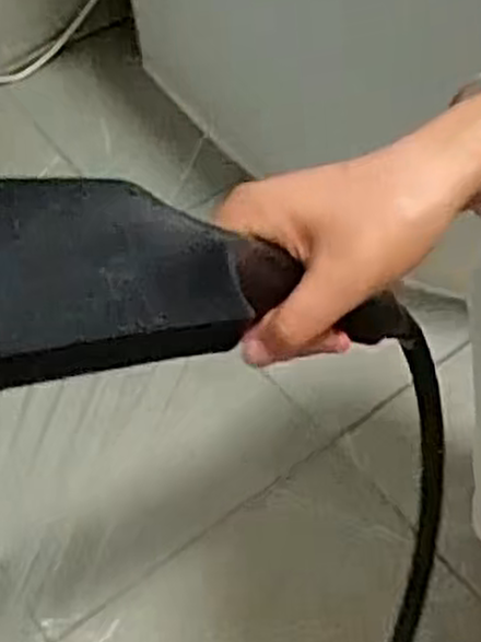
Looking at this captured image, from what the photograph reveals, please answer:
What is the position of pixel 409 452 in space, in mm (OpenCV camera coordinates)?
(150, 120, 795)

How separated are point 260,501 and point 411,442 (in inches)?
5.93

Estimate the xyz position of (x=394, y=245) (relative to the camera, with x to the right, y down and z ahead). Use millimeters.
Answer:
(55, -27, 320)

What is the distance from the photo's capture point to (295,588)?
0.72 m

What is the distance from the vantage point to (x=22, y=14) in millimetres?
993

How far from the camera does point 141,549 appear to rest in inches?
28.44

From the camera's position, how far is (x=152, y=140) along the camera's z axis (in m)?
1.04

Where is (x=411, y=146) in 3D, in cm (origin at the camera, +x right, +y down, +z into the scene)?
(6.5, -6.8, 33.8)

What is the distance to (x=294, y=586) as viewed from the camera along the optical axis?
720mm

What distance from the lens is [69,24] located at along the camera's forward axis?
1041mm

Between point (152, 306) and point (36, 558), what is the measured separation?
51.7 centimetres

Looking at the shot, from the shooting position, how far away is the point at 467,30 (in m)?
1.05

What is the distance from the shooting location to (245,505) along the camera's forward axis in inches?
29.80

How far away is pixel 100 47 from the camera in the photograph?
1.08m

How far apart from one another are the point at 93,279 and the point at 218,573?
52.8 cm
